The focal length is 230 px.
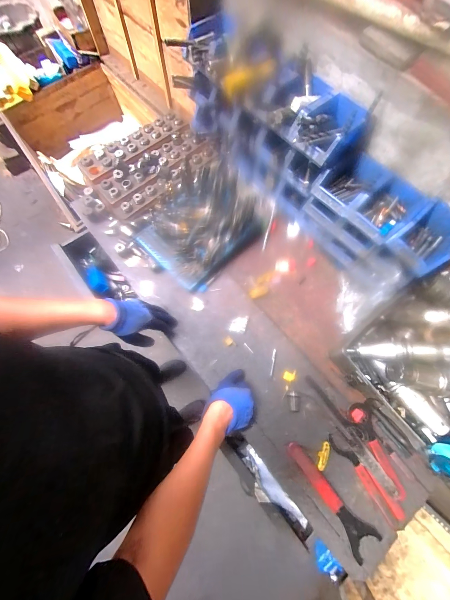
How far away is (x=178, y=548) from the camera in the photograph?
31.9 cm

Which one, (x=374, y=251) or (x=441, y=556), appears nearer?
(x=374, y=251)

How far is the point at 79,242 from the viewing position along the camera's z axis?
0.762 metres

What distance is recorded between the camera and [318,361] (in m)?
0.586

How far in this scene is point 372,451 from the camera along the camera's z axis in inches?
20.50

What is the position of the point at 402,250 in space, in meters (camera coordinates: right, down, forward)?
(0.377, -0.105, 0.499)

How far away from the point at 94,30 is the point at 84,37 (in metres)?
0.116

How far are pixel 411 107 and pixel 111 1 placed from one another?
1.258 m

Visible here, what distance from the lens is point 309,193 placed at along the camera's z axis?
588mm

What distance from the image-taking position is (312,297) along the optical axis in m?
0.648

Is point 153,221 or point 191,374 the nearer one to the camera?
point 153,221

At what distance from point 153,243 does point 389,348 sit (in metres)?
0.640

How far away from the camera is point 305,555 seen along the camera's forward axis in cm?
107.2

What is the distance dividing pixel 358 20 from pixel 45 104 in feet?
4.596

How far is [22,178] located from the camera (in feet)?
5.506

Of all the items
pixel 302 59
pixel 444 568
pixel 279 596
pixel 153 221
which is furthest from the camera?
pixel 279 596

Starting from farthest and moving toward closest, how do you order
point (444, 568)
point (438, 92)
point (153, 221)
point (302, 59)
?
point (444, 568) → point (153, 221) → point (302, 59) → point (438, 92)

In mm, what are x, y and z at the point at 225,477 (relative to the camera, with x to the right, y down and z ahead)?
(2, 864, 1143)

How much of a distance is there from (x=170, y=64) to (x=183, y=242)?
72.9 cm

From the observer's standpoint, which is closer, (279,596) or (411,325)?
(411,325)

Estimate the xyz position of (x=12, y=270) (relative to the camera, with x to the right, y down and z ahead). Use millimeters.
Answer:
(-1374, -191, 1513)

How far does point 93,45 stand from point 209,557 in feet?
8.142

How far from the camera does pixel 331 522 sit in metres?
0.494
